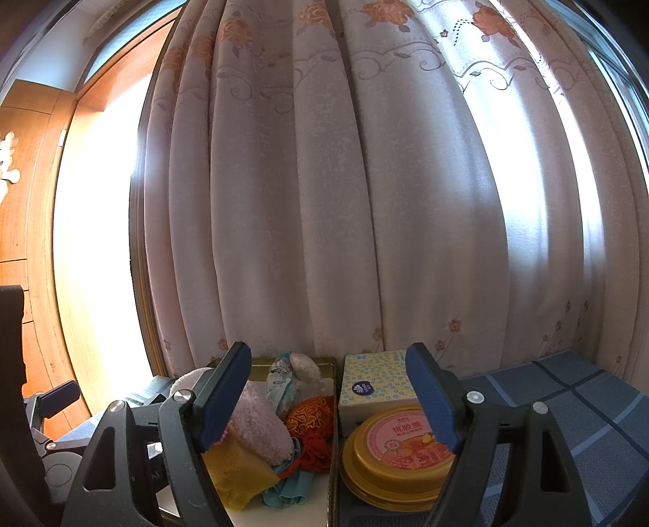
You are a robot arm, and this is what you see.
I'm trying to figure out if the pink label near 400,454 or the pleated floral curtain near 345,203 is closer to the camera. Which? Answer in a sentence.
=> The pink label near 400,454 and the pleated floral curtain near 345,203 differ in depth, and the closer of them is the pink label.
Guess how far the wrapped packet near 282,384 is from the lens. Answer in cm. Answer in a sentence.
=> Looking through the camera, the wrapped packet near 282,384 is about 25.9 cm away.
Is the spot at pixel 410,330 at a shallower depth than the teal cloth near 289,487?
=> Nope
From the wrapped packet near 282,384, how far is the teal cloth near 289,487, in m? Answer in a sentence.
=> The Euclidean distance from the wrapped packet near 282,384 to the teal cloth near 289,487 measures 0.124 m.
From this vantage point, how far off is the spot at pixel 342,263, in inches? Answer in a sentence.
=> The estimated depth of the spot at pixel 342,263 from the camera is 12.8 in.
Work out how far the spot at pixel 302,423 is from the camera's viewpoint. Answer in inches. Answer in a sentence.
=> Relative to the camera, the spot at pixel 302,423 sits at a depth of 8.5 in.
